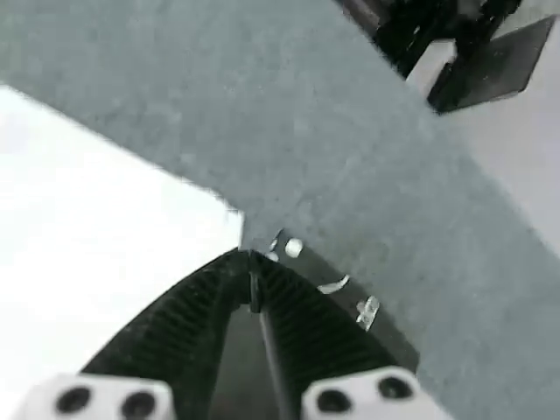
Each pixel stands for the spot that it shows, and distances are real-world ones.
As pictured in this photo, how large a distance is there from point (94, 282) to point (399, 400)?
0.733 feet

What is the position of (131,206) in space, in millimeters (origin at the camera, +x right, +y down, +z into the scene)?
(-94, 1, 261)

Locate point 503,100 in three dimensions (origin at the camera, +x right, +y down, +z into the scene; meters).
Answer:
(0.494, -0.227, 0.864)

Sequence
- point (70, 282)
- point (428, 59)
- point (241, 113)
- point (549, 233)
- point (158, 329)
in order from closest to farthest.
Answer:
point (158, 329)
point (70, 282)
point (241, 113)
point (549, 233)
point (428, 59)

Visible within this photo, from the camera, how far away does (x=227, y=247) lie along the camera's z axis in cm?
28.5

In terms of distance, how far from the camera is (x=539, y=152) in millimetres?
708

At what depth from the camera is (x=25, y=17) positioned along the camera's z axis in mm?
241

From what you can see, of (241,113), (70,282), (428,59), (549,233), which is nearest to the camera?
(70,282)

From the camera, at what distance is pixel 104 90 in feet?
0.84

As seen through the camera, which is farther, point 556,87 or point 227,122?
point 556,87

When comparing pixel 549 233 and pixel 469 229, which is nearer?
pixel 469 229

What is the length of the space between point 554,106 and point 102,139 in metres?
0.82

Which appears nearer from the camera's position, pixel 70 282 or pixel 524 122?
pixel 70 282

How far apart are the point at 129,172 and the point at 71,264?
0.07 metres

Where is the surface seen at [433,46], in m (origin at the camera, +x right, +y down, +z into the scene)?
(0.424, -0.424, 1.071)

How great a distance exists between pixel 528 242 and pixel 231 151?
0.32 m

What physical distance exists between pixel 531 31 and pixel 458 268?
2.787 feet

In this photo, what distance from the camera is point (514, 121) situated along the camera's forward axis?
800 millimetres

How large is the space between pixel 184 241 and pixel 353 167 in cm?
15.0

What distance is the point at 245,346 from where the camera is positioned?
0.882 ft

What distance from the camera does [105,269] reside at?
0.25 metres

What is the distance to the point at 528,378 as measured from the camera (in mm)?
398

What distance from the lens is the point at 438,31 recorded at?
1076 millimetres
